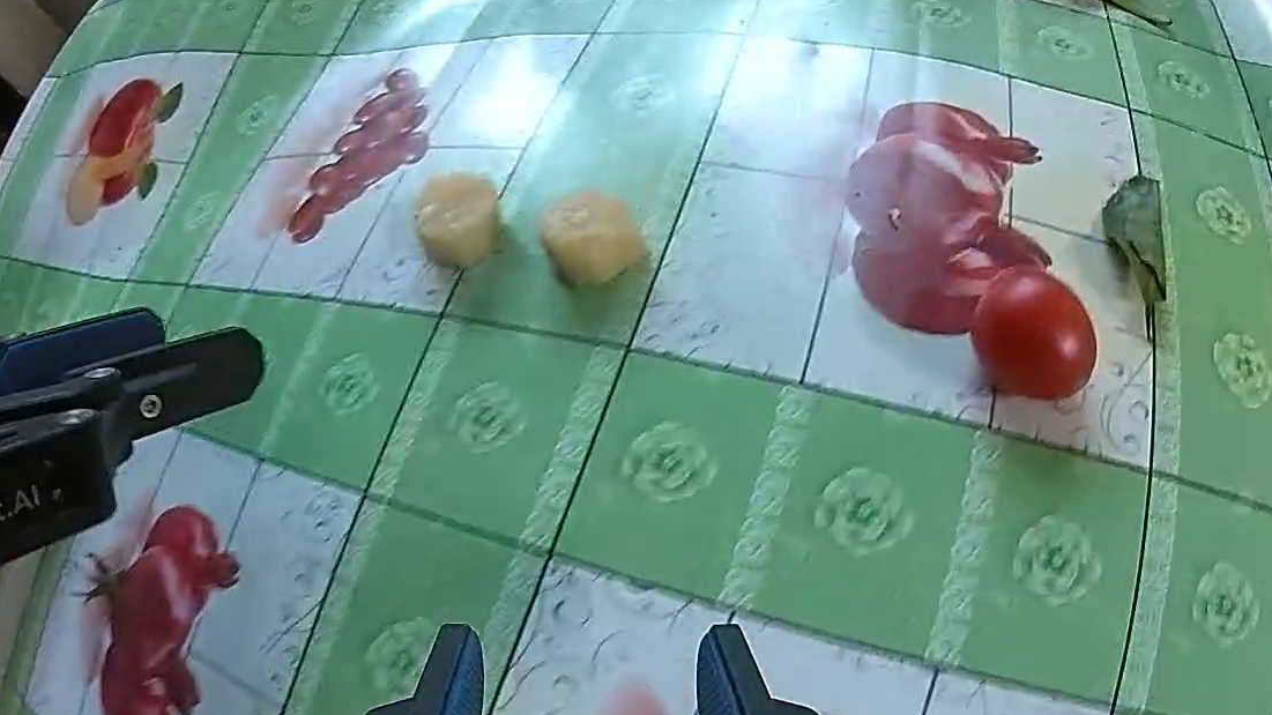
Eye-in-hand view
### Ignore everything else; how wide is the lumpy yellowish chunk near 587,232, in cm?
2.5 centimetres

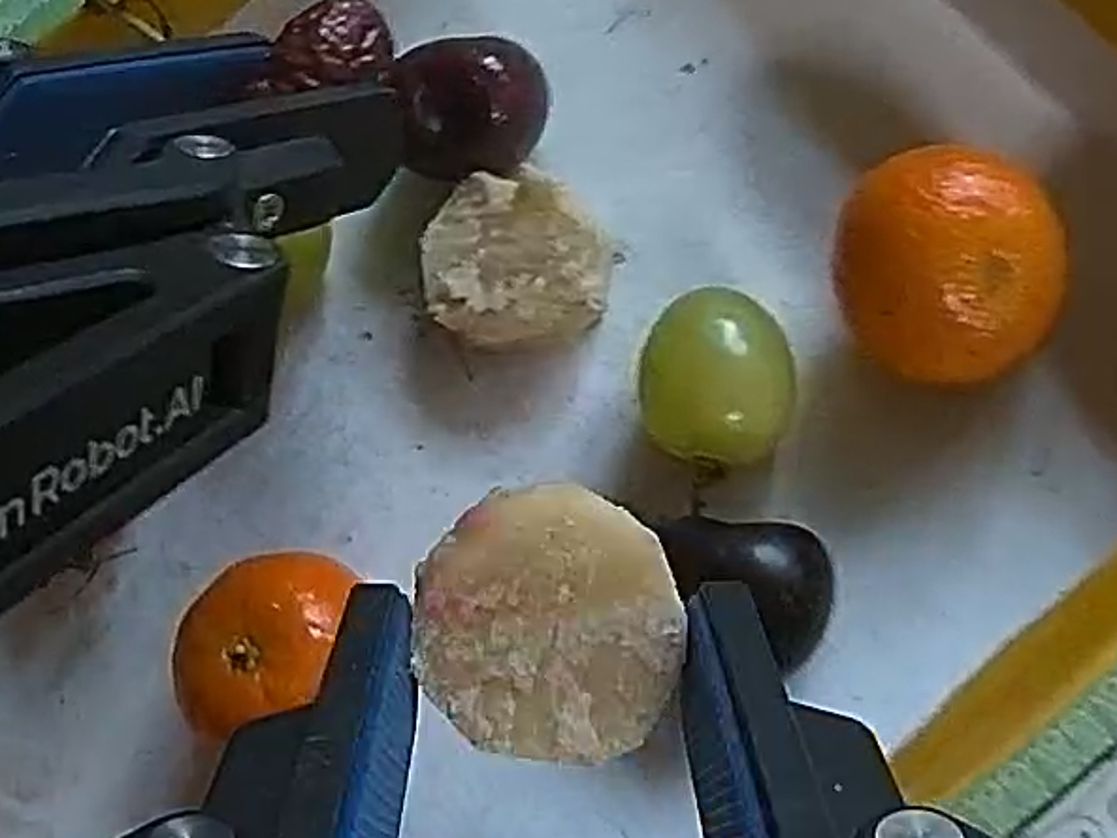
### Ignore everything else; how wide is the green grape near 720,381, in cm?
2.4 centimetres

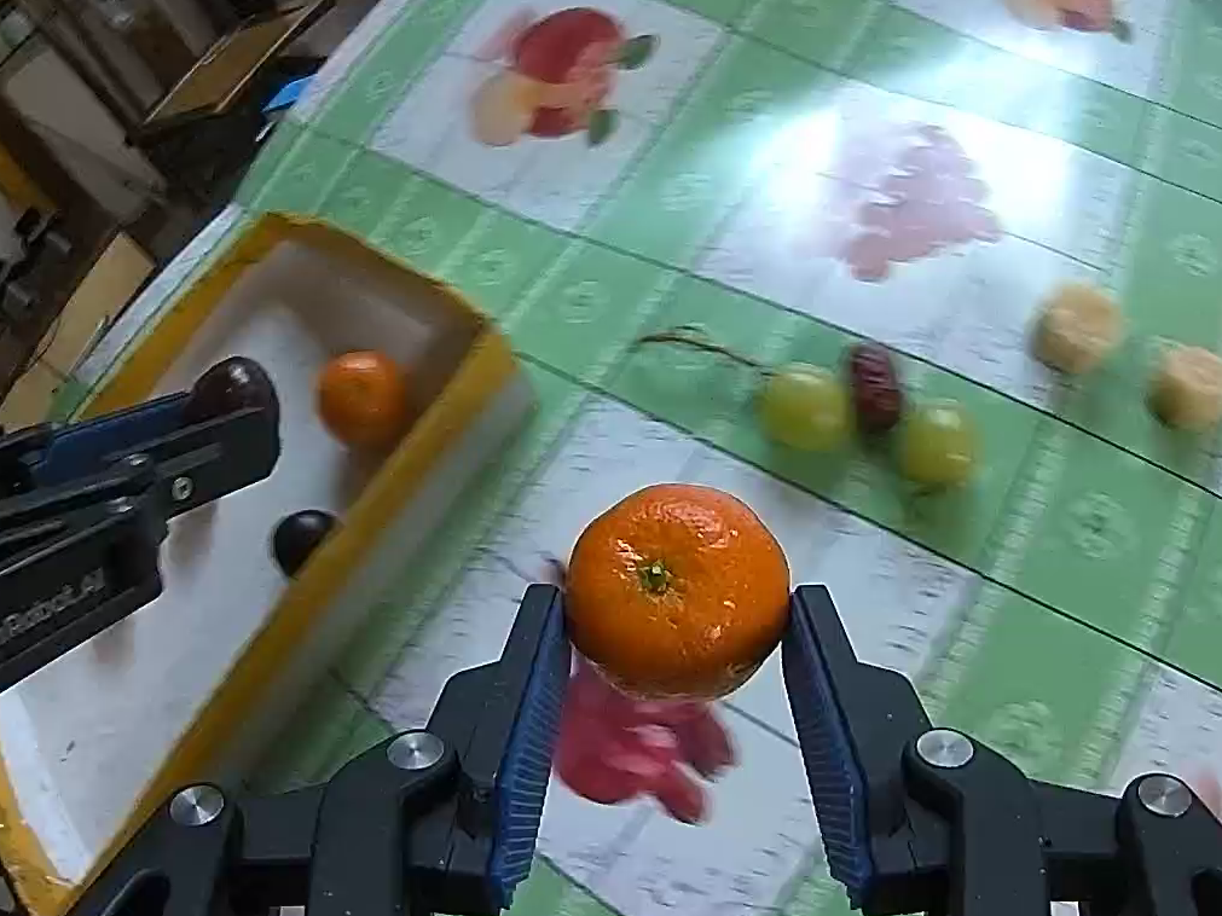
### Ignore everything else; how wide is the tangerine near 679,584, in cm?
3.4 centimetres

